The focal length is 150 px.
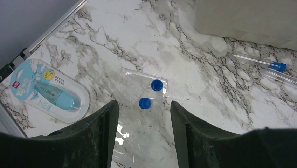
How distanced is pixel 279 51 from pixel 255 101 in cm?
9.5

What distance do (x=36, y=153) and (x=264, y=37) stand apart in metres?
0.285

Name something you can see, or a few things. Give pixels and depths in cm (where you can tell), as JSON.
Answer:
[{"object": "polished marble desk", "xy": [182, 38], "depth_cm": 27.0}, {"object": "clear dimpled tray", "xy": [138, 133]}, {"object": "rigid blister pack", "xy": [49, 90], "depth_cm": 25.7}, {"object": "capped tubes", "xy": [259, 62], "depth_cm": 24.8}]

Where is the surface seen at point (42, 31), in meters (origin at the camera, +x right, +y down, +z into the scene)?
(-0.233, -0.117, 0.328)

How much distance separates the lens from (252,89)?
243 millimetres

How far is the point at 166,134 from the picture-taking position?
0.244m

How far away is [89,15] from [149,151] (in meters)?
0.277

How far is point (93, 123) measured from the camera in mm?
89

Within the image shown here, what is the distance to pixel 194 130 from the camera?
0.246 feet

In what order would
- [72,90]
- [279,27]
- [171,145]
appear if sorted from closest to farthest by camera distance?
1. [279,27]
2. [171,145]
3. [72,90]

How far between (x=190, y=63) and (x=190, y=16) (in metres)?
0.090

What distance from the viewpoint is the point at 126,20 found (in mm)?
288

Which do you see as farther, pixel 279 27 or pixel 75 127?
pixel 279 27

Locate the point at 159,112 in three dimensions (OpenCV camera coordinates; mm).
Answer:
(16, 45, 251)

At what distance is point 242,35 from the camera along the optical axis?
234 mm

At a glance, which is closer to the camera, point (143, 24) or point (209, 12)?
point (209, 12)

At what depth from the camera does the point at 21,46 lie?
0.319 meters

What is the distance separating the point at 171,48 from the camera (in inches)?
10.58
